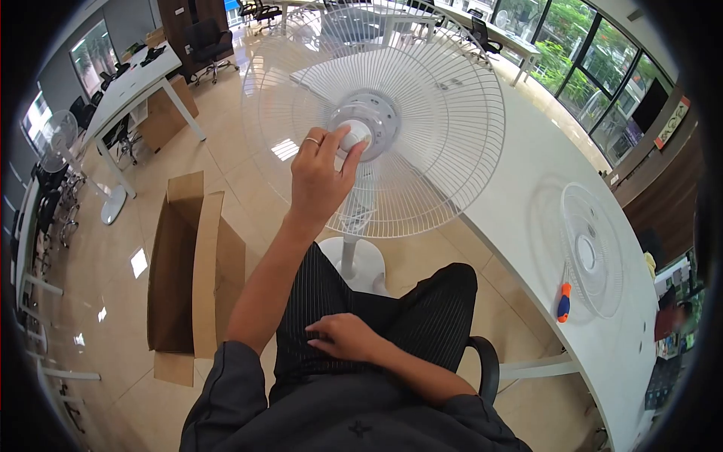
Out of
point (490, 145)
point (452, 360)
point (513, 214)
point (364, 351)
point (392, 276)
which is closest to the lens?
point (490, 145)

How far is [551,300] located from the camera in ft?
1.33

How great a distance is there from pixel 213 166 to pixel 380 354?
1.83 m

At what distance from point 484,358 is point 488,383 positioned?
0.07 metres

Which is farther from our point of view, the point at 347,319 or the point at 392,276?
the point at 392,276

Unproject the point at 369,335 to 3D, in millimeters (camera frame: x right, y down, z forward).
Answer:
(18, 186, 369)

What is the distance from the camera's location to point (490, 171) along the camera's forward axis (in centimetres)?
32.3

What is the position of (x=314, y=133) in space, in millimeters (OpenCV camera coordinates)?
(-53, -113, 260)

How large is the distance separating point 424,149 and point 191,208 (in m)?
0.91

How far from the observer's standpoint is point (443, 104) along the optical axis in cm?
31.4

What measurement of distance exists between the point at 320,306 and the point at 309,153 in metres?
0.42

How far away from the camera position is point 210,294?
2.019 ft

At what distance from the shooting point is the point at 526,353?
105.3cm

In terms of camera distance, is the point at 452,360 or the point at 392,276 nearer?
the point at 452,360

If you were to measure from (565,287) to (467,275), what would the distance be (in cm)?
32.3

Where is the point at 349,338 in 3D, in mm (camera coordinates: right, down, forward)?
(-15, 185, 356)

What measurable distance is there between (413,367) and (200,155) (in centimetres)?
211.2

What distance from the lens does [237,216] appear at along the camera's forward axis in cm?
136.8

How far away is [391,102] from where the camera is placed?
0.34 metres

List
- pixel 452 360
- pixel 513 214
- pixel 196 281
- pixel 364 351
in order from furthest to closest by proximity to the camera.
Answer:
1. pixel 196 281
2. pixel 513 214
3. pixel 452 360
4. pixel 364 351

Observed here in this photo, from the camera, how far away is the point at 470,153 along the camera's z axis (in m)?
0.34

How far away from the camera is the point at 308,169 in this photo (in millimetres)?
245

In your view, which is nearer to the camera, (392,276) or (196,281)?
(196,281)
